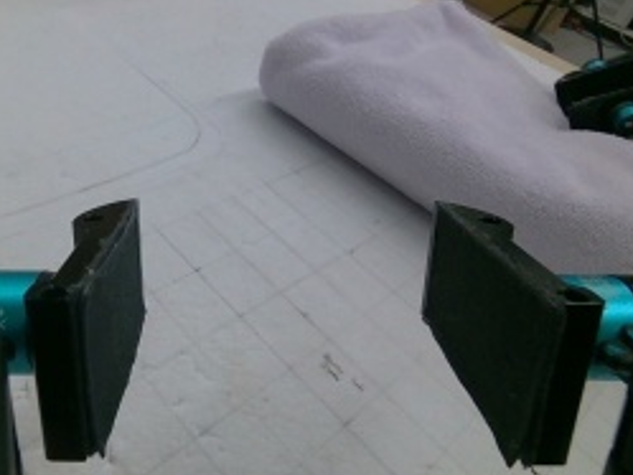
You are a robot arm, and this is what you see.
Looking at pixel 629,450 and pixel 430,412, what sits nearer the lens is pixel 629,450.
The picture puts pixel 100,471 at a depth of 134 millimeters.
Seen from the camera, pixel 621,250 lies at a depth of 211 millimeters.
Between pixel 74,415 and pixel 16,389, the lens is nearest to pixel 74,415.
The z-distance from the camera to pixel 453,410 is 186 millimeters.
